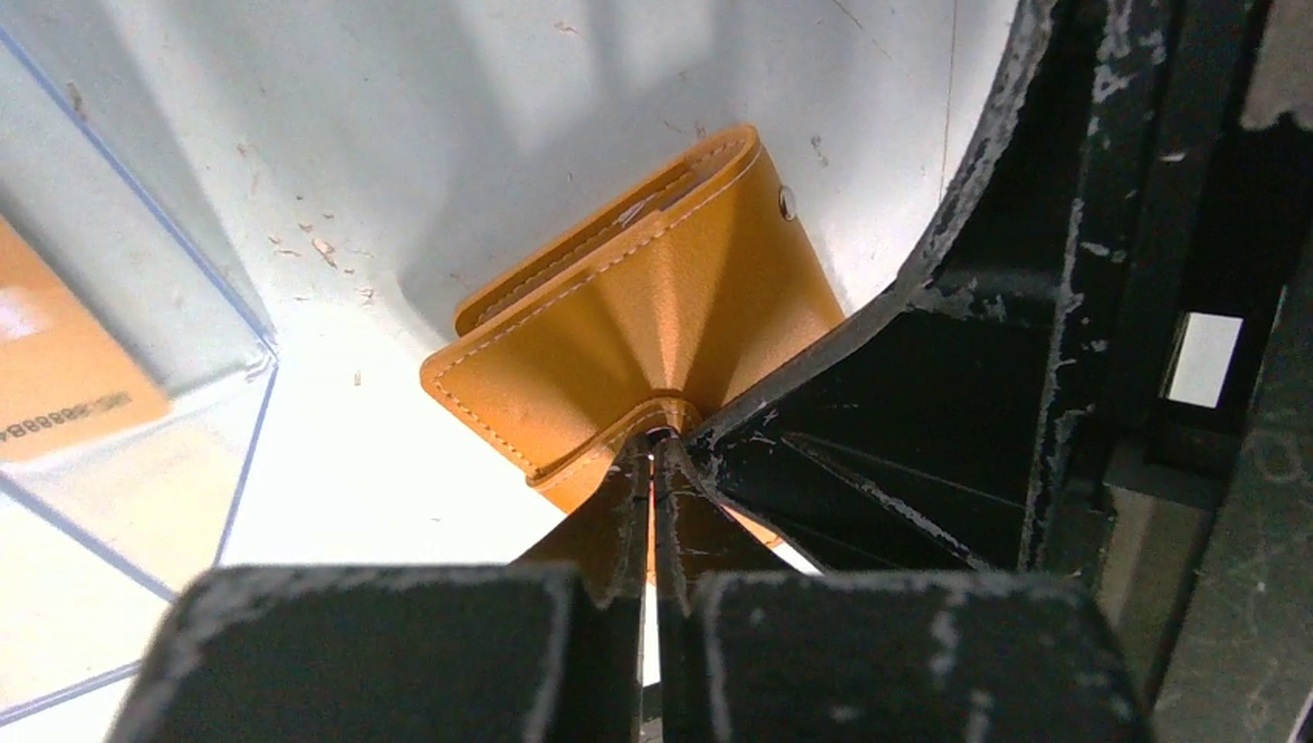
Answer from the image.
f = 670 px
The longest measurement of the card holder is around 80 millimeters.
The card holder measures 50 millimeters across.
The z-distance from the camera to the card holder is 132 millimeters.
